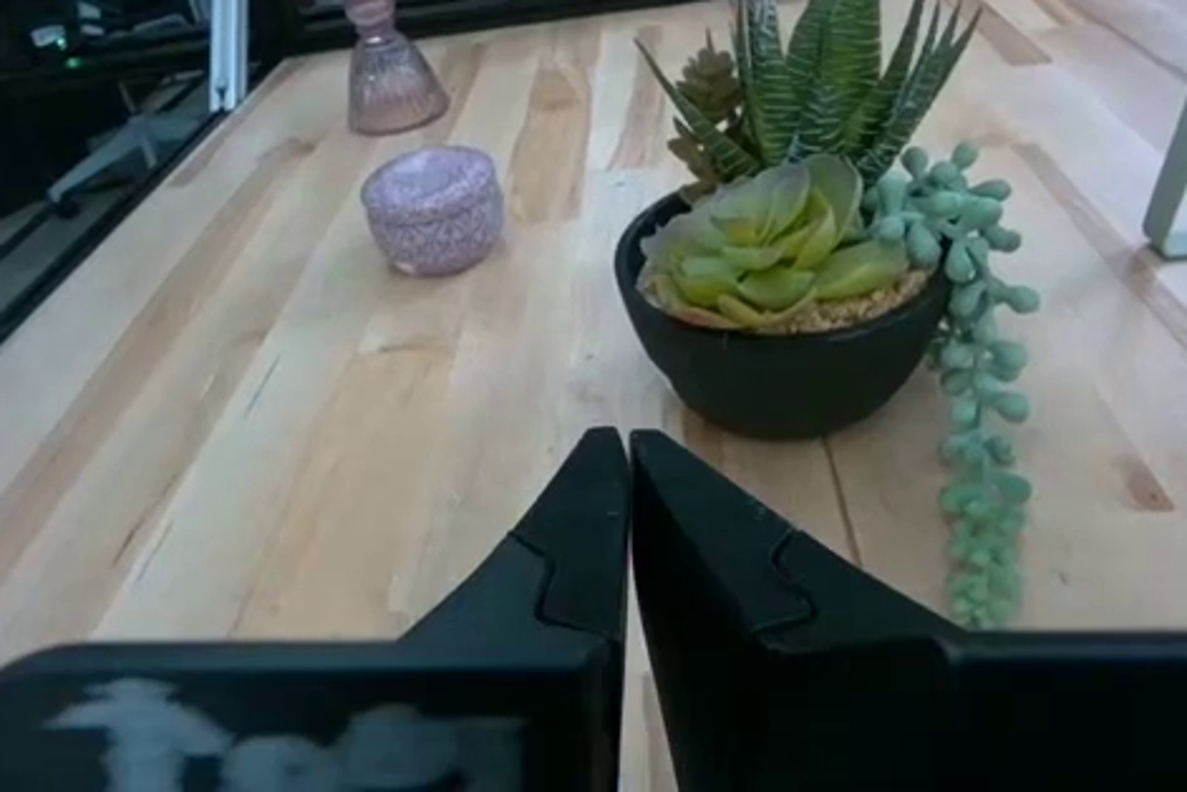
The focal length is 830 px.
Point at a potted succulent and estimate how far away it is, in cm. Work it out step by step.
Pixel: (805, 271)
Opposite edges: (639, 331), (1018, 245)
Span in pixels = sqrt((1018 - 639)**2 + (331 - 245)**2) = 389 px
Physical span ~ 10.6 cm
Depth = focal length * physical span / span in pixels = 830 * 10.6 / 389 = 22.6 cm
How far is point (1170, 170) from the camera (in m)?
0.293
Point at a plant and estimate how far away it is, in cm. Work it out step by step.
Pixel: (749, 258)
Opposite edges: (652, 286), (858, 217)
Span in pixels = sqrt((858 - 652)**2 + (286 - 217)**2) = 217 px
Physical span ~ 5.8 cm
Depth = focal length * physical span / span in pixels = 830 * 5.8 / 217 = 22.2 cm
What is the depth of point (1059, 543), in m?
0.219
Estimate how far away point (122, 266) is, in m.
0.431
